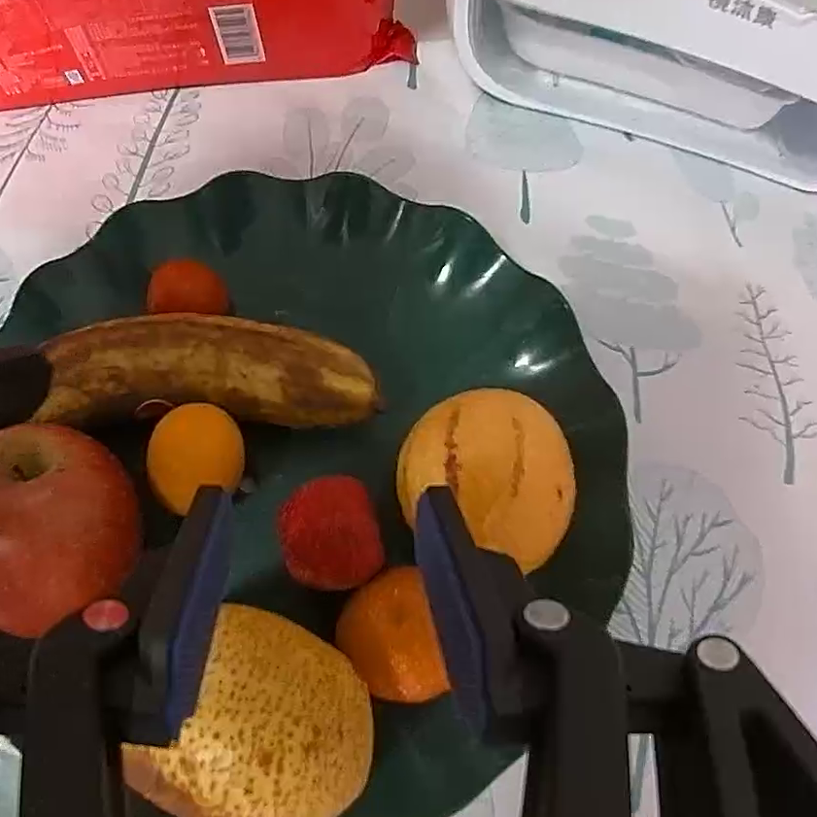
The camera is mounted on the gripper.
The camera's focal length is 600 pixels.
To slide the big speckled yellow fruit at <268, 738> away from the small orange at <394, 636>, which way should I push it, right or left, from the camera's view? Left.
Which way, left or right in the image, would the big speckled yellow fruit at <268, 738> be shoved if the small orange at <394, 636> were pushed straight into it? Left.
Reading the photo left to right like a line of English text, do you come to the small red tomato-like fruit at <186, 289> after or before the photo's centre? Before.
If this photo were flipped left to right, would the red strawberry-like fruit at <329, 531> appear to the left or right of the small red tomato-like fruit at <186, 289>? Left.
